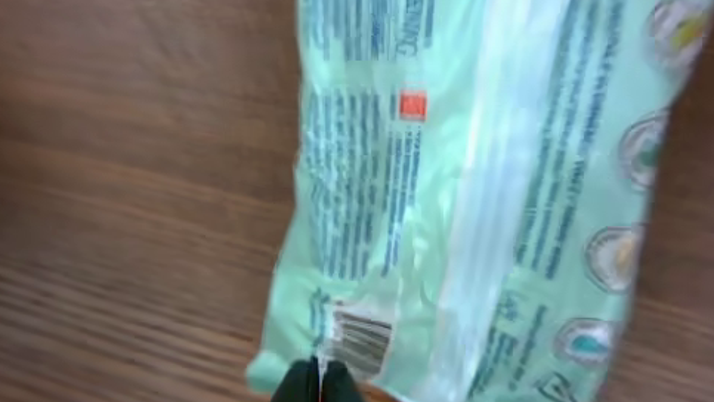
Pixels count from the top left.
Query: what is distance of the pale mint-green plastic packet at (x=488, y=164) to the camera
Give it in cm. Leave out the unit.
Result: 9.9
Query: What distance separates the spot at (x=342, y=340) from the camera, in cm? Leave out the unit.
Result: 11.4
Query: distance from the pale mint-green plastic packet at (x=488, y=164) to the spot at (x=342, y=340), in cm? Leave out the unit.
Result: 5.3
Query: How distant is the spot at (x=685, y=46) from the spot at (x=311, y=275), in cm? Leave out the unit.
Result: 8.8
Query: Out of the spot at (x=311, y=275) and the spot at (x=135, y=222), which one is the farther away?
Result: spot at (x=135, y=222)
Query: How far does the spot at (x=191, y=92) lie from the point of view of this shot, in cm? Leave out the unit.
Result: 13.2
